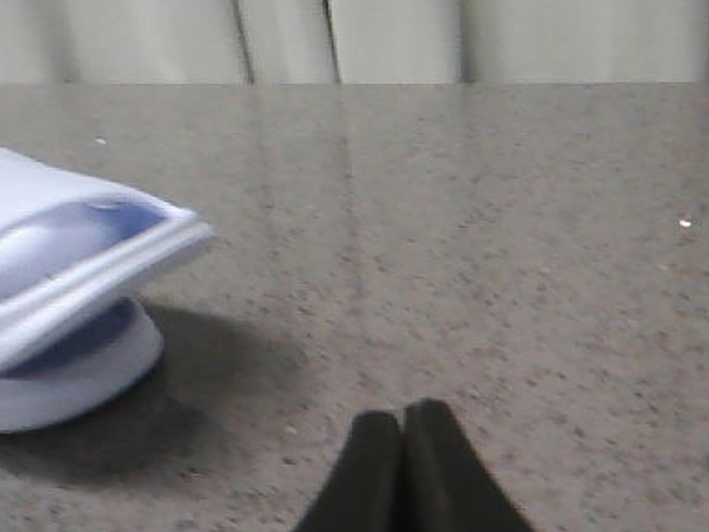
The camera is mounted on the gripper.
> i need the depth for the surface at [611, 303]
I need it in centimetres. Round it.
Approximately 36 cm
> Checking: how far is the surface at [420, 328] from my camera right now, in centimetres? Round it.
Approximately 36 cm
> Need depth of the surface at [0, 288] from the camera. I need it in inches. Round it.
Approximately 11 in
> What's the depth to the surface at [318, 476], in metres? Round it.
Approximately 0.29 m
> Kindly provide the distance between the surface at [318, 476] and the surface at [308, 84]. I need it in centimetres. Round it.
Approximately 43 cm
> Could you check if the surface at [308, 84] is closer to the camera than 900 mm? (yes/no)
Yes
